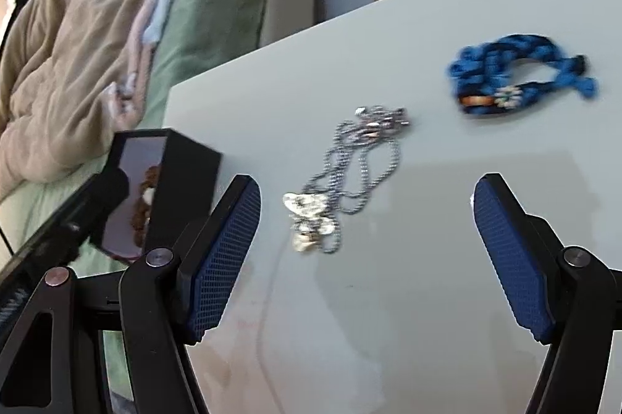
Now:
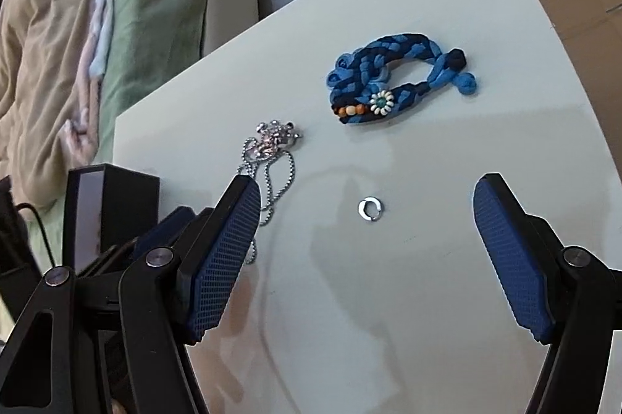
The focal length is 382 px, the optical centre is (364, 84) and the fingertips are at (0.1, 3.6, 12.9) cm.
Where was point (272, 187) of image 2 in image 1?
[370, 174]
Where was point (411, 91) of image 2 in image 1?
[537, 88]
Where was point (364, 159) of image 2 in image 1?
[477, 152]
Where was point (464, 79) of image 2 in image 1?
[586, 83]
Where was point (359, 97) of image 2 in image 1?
[483, 89]
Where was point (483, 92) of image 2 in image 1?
[603, 98]
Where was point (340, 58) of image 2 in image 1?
[464, 50]
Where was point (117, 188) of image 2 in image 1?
[177, 157]
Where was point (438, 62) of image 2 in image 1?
[562, 65]
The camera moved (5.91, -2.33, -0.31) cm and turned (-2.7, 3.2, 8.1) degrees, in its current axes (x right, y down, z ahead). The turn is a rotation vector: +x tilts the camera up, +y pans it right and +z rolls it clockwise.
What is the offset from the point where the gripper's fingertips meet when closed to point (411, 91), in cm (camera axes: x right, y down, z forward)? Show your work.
Same point in image 1: (537, 88)
Lens distortion: too large to triangulate
Depth by eye ≈ 20.7 cm
Right of the camera = (x - centre x) · depth / focal length = (411 - 364) · 20.7 / 382 = 2.5 cm
Down from the camera = (y - centre y) · depth / focal length = (91 - 84) · 20.7 / 382 = 0.4 cm
Offset = (right, down, depth) - fingertips = (2.5, 0.4, 20.7) - (0.1, 3.6, 12.9) = (2.4, -3.2, 7.8) cm
Would the fingertips close on that exact spot? no
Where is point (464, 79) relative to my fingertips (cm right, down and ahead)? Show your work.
Same point in image 1: (586, 83)
Lens distortion: too large to triangulate
Depth by eye ≈ 19.4 cm
Right of the camera = (x - centre x) · depth / focal length = (464 - 364) · 19.4 / 382 = 5.1 cm
Down from the camera = (y - centre y) · depth / focal length = (79 - 84) · 19.4 / 382 = -0.3 cm
Offset = (right, down, depth) - fingertips = (5.1, -0.3, 19.4) - (0.1, 3.6, 12.9) = (5.0, -3.9, 6.5) cm
Would the fingertips close on that exact spot? no
